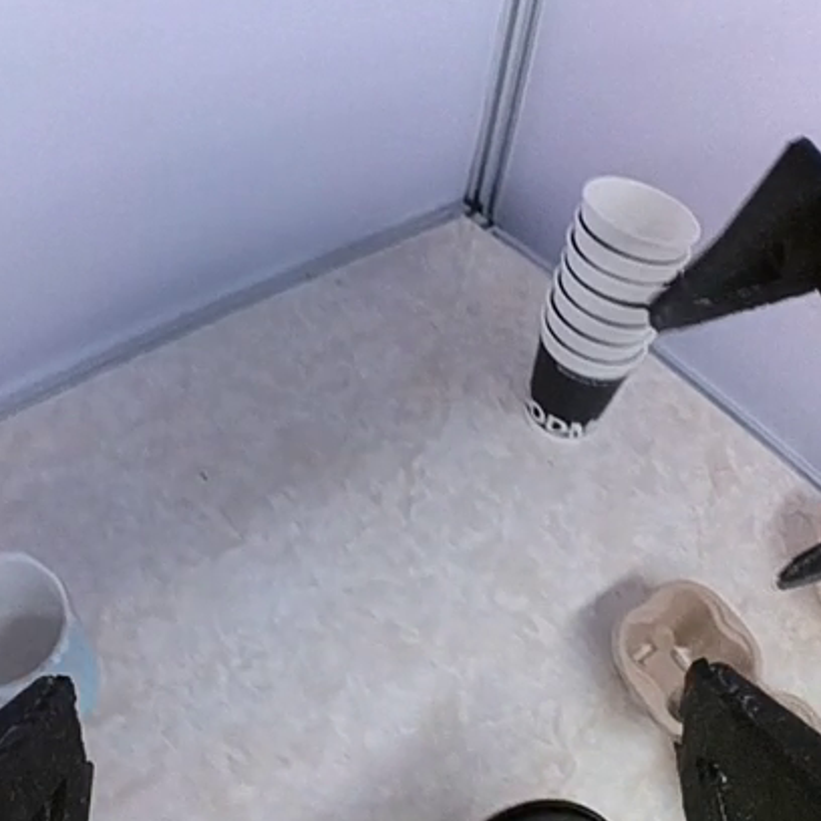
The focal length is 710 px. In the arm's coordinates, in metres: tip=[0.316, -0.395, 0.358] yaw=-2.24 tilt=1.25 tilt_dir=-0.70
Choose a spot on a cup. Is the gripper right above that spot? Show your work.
Cup: pixel (632, 216)
Where the gripper would land: below the image
Offset right in the image ≈ 0.198 m
Offset up in the image ≈ 0.376 m
Image right, in the arm's axes = (cos(yaw), sin(yaw)) = (cos(-2.24), sin(-2.24)) = (-0.620, -0.784)
Image up, in the arm's axes = (-sin(yaw), cos(yaw)) = (0.784, -0.620)
Move = offset right · image right + offset up · image up = 0.198 · (-0.620, -0.784) + 0.376 · (0.784, -0.620) = (0.172, -0.388) m
New position = tip + move = (0.316, -0.395) + (0.172, -0.388) = (0.488, -0.783) m
Length of the move = √(0.172² + (-0.388)²) = 0.424 m
Lined up (within 0.02 m)? 0.424 ≥ 0.02, so no
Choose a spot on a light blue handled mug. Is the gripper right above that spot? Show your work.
Light blue handled mug: pixel (5, 628)
Where the gripper would land: below the image
Offset right in the image ≈ -0.195 m
Offset up in the image ≈ 0.125 m
Image right, in the arm's axes = (cos(yaw), sin(yaw)) = (cos(-2.24), sin(-2.24)) = (-0.620, -0.784)
Image up, in the arm's axes = (-sin(yaw), cos(yaw)) = (0.784, -0.620)
Move = offset right · image right + offset up · image up = -0.195 · (-0.620, -0.784) + 0.125 · (0.784, -0.620) = (0.219, 0.075) m
New position = tip + move = (0.316, -0.395) + (0.219, 0.075) = (0.535, -0.320) m
Length of the move = √(0.219² + 0.075²) = 0.231 m
Lined up (within 0.02 m)? 0.231 ≥ 0.02, so no
